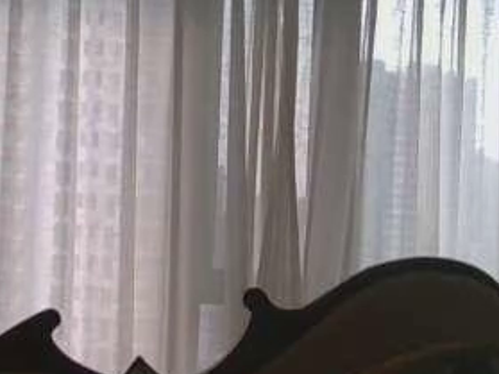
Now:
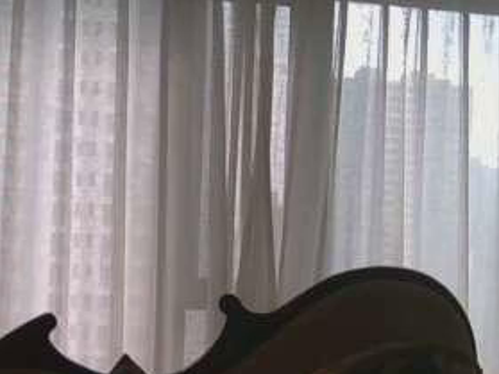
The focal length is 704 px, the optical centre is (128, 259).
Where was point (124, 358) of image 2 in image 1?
[137, 361]
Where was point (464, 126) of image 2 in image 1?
out of view
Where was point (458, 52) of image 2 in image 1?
out of view
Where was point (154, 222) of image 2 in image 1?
[167, 209]
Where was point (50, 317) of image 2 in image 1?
[53, 314]
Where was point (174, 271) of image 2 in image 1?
[188, 262]
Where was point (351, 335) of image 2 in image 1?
[392, 335]
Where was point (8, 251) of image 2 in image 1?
[6, 240]
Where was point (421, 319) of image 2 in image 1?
[470, 317]
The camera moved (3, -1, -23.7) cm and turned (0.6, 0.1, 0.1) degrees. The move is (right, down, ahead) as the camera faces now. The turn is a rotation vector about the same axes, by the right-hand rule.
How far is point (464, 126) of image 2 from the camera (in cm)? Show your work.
Same point in image 1: out of view, so can't triangulate
Estimated depth ≈ 284.3 cm
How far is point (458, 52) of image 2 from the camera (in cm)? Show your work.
Same point in image 1: out of view, so can't triangulate
Estimated depth ≈ 285.2 cm
